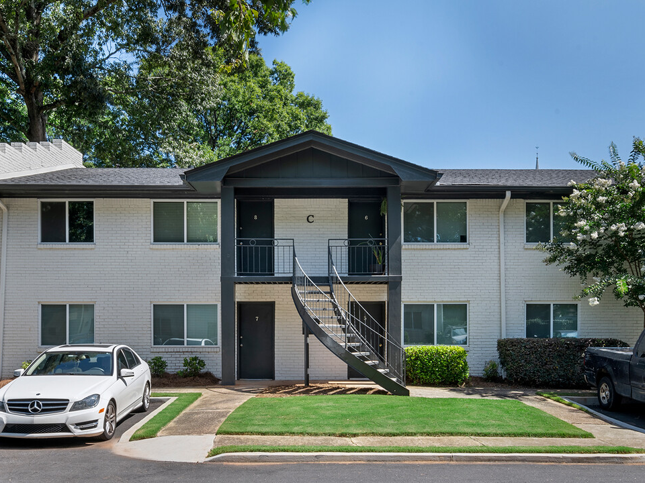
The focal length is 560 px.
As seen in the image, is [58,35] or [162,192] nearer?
[162,192]

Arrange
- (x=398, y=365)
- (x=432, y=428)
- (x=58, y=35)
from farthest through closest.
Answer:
(x=58, y=35)
(x=398, y=365)
(x=432, y=428)

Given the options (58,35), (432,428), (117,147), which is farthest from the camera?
(117,147)

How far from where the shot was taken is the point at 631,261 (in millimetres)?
13797

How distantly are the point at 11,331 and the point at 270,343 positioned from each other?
277 inches

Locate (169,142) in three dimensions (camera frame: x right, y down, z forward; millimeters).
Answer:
(-7155, -4638, 26115)

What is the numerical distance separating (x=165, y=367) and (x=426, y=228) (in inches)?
319

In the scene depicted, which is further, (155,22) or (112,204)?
(155,22)

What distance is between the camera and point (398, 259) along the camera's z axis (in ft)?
45.7

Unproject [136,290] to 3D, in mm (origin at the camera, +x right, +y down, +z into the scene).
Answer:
(-5103, 1351, 15261)

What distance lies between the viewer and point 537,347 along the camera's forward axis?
14.3m

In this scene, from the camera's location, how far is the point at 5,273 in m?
15.1

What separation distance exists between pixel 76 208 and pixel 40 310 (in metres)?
2.95

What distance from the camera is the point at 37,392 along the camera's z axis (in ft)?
28.2

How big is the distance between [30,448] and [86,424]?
855 mm

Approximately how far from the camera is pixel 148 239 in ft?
50.4

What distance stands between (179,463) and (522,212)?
11.7 metres

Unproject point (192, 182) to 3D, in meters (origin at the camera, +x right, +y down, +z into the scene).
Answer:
(-3.14, -1.42, 13.50)

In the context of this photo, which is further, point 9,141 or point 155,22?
point 9,141

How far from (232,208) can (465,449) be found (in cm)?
817

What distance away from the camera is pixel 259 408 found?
34.8 feet

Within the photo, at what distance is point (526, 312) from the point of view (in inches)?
613

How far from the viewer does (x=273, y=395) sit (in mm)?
12708
